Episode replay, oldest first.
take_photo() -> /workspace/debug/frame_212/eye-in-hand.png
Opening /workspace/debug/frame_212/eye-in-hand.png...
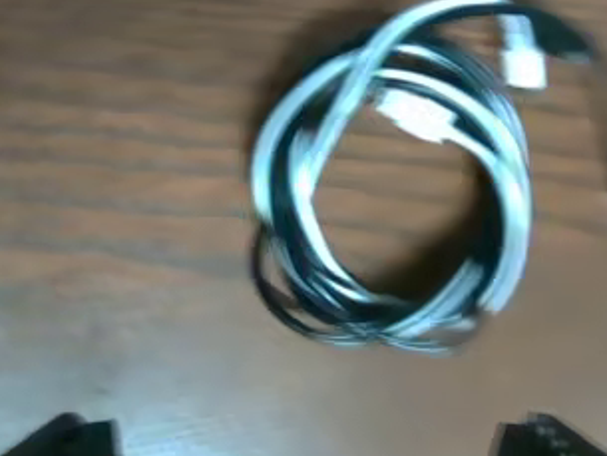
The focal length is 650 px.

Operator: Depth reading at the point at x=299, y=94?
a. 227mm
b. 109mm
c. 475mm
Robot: a. 227mm
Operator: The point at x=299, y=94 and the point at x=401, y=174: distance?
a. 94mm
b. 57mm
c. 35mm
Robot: b. 57mm
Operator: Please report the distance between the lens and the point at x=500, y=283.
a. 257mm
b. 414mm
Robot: a. 257mm
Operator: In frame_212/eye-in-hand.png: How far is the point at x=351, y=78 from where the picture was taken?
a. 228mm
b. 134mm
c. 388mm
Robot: a. 228mm
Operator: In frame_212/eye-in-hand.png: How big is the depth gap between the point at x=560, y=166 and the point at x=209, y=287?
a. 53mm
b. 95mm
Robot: a. 53mm
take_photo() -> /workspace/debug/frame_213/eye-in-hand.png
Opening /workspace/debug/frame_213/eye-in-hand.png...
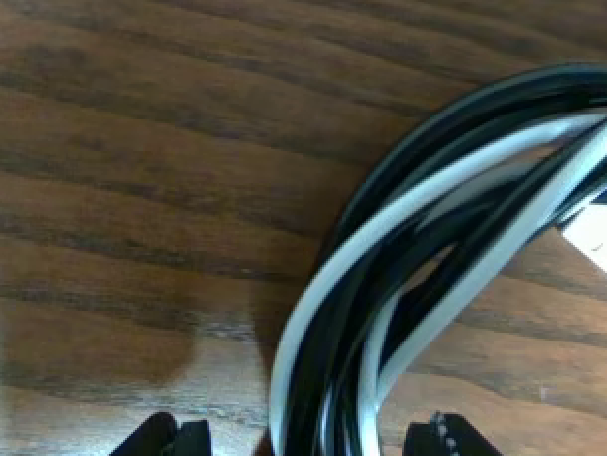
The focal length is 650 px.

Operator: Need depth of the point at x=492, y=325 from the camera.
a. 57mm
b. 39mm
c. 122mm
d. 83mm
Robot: c. 122mm
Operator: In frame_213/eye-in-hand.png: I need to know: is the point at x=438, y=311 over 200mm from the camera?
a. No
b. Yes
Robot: a. No
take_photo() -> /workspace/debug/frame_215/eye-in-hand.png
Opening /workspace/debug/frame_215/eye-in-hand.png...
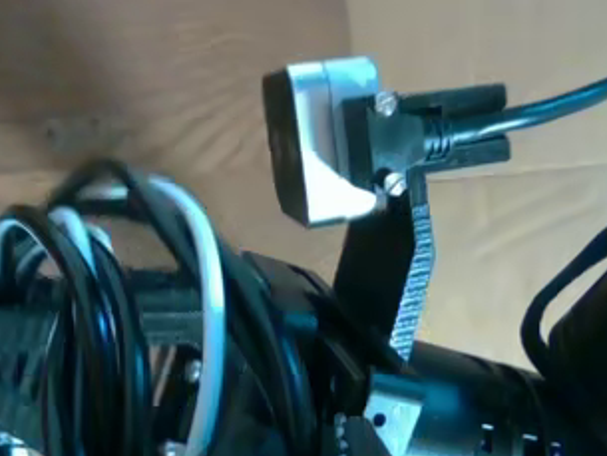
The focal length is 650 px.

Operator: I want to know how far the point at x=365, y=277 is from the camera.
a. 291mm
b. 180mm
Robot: b. 180mm
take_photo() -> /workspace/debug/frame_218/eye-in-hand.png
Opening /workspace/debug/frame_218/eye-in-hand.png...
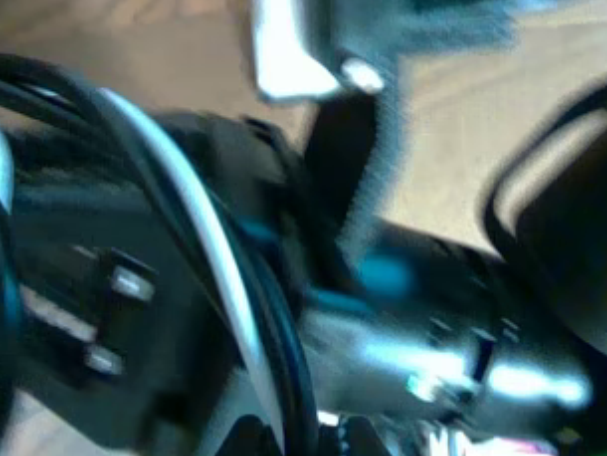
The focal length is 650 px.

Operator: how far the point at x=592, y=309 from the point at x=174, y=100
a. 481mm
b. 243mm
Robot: a. 481mm
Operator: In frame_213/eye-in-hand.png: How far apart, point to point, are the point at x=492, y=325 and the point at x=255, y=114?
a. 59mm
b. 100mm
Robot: a. 59mm
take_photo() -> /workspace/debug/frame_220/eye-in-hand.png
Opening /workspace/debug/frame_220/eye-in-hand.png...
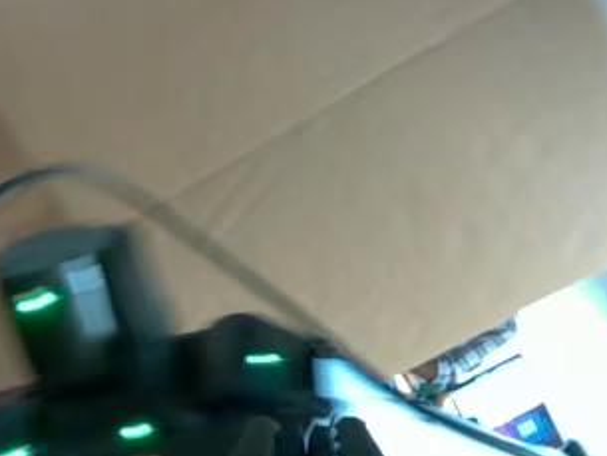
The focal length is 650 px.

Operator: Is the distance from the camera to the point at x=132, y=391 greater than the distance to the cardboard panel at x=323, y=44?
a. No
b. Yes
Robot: a. No
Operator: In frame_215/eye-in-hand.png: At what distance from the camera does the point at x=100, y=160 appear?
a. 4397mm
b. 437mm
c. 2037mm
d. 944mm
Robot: b. 437mm
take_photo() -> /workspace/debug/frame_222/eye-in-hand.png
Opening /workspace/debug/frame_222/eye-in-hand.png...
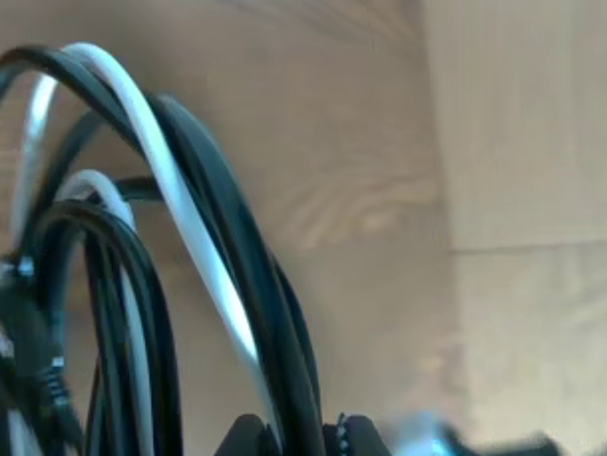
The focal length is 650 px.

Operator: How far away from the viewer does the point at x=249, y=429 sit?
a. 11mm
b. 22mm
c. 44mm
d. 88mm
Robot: d. 88mm
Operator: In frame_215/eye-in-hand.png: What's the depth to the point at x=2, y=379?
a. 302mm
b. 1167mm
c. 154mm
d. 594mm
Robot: c. 154mm
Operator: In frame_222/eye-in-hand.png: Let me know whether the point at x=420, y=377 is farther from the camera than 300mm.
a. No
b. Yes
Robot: b. Yes
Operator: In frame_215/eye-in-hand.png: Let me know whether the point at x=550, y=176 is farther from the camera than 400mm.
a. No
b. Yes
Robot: b. Yes
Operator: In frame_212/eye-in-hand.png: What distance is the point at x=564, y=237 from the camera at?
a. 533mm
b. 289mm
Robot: b. 289mm
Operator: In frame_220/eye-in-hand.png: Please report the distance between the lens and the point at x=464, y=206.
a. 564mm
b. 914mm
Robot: b. 914mm
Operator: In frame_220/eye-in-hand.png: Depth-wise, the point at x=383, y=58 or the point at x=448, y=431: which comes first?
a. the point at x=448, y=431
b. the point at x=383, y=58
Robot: a. the point at x=448, y=431
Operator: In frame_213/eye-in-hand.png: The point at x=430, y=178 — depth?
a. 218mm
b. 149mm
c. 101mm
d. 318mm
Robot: c. 101mm
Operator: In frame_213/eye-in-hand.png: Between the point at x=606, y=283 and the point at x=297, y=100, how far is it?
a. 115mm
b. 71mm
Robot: b. 71mm
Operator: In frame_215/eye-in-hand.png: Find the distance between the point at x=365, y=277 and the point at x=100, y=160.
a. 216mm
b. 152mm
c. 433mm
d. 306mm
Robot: d. 306mm
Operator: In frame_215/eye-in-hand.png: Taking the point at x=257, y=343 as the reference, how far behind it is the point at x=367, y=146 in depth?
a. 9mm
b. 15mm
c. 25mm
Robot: c. 25mm
